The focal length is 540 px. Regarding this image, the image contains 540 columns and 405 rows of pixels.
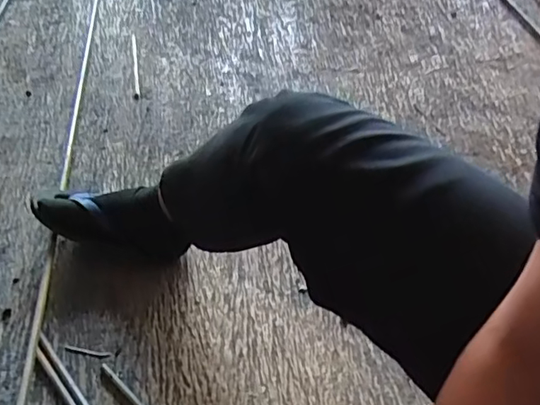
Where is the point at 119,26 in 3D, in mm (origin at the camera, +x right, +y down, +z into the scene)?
(-366, -428, 1322)

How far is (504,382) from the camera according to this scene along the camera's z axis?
1.240 feet

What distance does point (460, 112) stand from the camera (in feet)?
3.845

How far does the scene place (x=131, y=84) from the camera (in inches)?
46.12

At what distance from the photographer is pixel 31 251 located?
2.872 feet

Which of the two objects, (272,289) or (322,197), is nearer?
(322,197)

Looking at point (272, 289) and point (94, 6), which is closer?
point (272, 289)

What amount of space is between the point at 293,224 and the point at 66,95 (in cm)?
83.5

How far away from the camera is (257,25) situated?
134.8cm

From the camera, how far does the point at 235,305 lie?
0.831 metres

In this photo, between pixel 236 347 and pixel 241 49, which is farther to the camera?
pixel 241 49

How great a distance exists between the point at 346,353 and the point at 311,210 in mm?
400

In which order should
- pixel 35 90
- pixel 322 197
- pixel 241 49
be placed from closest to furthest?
pixel 322 197 < pixel 35 90 < pixel 241 49

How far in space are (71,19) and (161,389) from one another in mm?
1035

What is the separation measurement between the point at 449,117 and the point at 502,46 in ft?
1.041

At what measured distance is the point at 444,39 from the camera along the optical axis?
135.0cm

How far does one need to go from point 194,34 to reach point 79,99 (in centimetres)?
33.5

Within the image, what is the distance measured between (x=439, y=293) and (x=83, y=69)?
97.4 centimetres

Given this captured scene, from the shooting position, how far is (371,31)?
1.345 metres

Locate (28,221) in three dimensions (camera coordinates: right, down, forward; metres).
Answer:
(-0.419, 0.032, 0.916)

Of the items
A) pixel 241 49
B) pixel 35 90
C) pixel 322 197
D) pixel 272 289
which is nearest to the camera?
pixel 322 197

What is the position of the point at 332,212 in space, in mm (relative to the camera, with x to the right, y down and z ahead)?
(52, 9, 460)

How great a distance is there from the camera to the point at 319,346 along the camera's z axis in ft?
2.615
